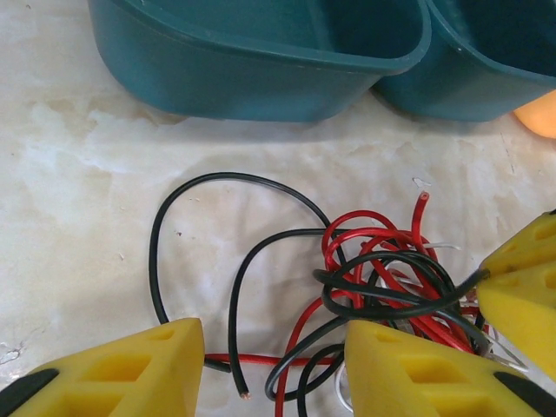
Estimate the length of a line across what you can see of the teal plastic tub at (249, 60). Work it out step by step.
Real size ≈ 13.9 cm
Edge pixels: (104, 60), (418, 60)
Size in the image = 418 - 104 = 314 px
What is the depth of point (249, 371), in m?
0.144
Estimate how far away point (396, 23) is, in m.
0.182
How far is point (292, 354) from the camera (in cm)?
13.7
